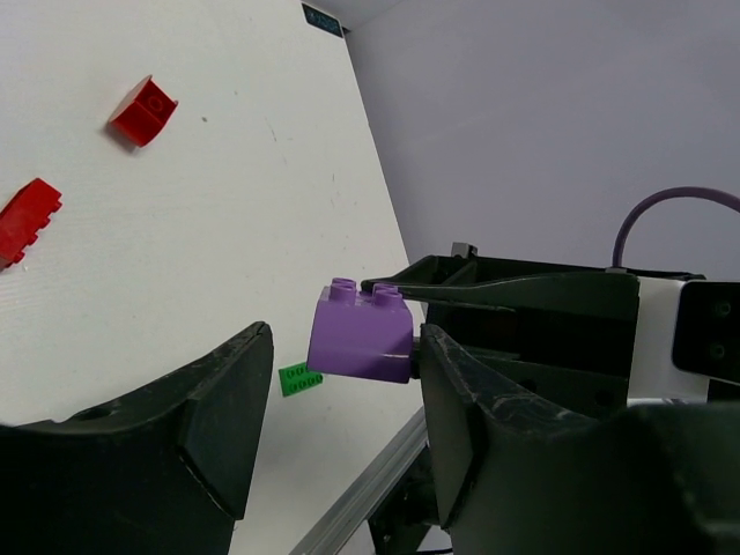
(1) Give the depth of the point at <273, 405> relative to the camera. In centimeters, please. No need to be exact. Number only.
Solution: 51
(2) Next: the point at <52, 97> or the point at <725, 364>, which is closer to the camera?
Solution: point at <725, 364>
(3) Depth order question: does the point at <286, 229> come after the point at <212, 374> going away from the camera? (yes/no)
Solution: yes
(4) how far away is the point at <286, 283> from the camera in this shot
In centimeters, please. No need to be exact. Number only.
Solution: 57
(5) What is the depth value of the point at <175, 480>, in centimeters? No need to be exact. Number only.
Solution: 7
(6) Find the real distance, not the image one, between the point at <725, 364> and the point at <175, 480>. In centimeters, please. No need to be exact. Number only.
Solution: 21
